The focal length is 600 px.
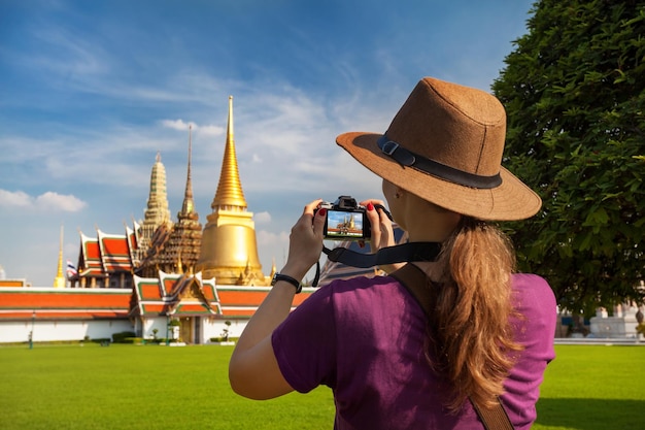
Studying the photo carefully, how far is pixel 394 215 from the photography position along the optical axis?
1996mm

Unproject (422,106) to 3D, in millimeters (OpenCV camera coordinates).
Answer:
(310, -334, 1863)

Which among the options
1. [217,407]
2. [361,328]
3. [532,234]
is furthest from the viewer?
[217,407]

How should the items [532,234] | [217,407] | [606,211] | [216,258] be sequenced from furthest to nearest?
[216,258]
[217,407]
[532,234]
[606,211]

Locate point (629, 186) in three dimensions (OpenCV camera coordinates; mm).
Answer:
(2448, -230, 4816)

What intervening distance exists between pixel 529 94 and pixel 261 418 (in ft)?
20.9

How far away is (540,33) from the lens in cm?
673

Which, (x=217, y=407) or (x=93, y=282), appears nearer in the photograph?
(x=217, y=407)

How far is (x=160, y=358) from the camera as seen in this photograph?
80.6 feet

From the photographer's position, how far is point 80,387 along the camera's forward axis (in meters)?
13.8

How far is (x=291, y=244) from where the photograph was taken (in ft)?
6.35

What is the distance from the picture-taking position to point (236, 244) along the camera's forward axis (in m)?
61.0

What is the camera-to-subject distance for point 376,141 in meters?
2.03

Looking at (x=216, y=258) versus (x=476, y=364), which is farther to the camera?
(x=216, y=258)

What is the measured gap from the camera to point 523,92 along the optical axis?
6.64m

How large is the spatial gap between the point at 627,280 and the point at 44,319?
145ft

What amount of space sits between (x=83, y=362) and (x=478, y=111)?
22798 millimetres

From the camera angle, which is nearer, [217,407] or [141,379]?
[217,407]

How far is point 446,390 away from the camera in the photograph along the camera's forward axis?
1659mm

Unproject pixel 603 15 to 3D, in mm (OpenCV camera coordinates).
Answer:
(2755, -1951, 5918)

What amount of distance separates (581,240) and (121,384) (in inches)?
487

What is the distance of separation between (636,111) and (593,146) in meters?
0.43

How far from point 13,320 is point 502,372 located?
47270mm
